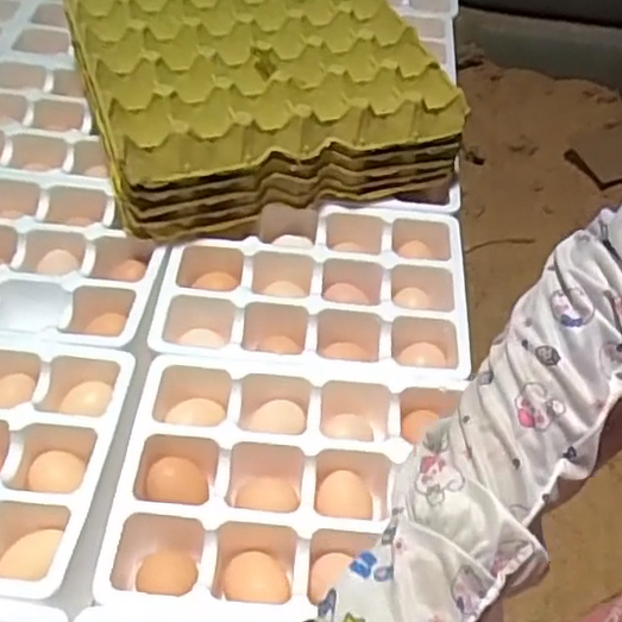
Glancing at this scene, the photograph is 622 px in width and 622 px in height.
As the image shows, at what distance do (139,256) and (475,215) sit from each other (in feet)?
4.591

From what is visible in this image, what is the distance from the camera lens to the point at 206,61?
2.224 ft

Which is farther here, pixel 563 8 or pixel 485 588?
pixel 563 8

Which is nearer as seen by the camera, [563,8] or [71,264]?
[71,264]

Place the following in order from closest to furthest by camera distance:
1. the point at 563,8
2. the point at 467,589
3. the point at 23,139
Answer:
the point at 467,589, the point at 23,139, the point at 563,8

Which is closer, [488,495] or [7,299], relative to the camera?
[488,495]

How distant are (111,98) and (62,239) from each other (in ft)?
0.414

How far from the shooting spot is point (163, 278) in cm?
61.2

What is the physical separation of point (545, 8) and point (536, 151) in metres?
0.506

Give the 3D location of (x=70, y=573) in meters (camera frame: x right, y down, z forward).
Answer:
(-0.142, 0.156, 0.452)

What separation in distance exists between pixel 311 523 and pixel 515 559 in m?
0.182

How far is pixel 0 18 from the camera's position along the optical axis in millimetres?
913

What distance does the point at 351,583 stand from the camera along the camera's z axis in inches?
12.92

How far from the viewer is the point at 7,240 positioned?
655mm

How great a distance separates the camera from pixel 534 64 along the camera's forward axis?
2.238 meters

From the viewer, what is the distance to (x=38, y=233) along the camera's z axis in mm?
649

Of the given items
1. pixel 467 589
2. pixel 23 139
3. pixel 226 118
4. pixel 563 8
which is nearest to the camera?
pixel 467 589

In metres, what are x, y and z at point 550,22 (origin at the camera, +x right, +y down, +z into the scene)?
(0.701, -0.847, 2.221)

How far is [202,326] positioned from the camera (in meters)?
0.618

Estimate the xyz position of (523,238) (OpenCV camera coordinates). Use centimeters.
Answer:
(52.5, -17.9, 186.0)

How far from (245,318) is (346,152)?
16.7 centimetres

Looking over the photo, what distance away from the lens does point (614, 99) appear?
84.68 inches

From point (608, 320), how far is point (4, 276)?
18.44 inches
